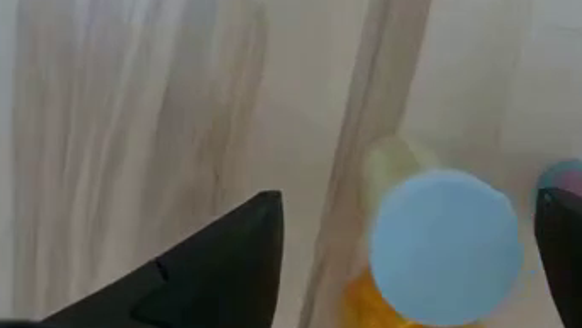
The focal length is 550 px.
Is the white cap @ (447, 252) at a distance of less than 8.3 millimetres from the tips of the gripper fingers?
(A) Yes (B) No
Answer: B
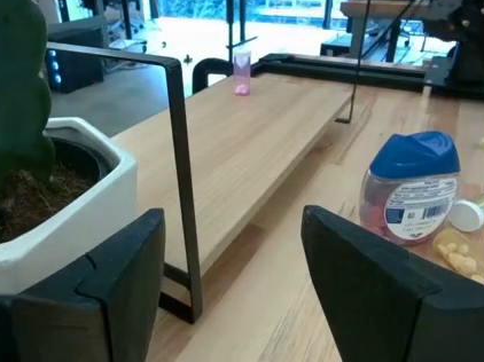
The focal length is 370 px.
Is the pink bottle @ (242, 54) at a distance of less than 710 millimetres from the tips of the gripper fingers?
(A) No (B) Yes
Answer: B
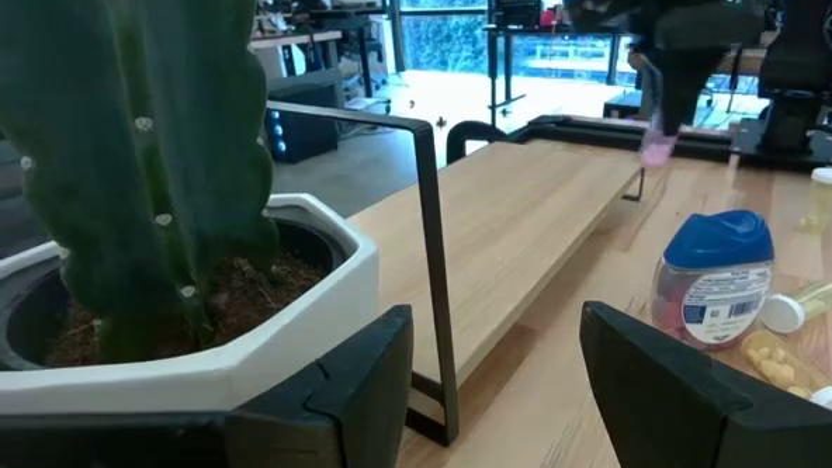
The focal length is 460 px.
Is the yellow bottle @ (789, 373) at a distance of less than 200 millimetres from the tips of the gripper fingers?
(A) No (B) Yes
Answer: A
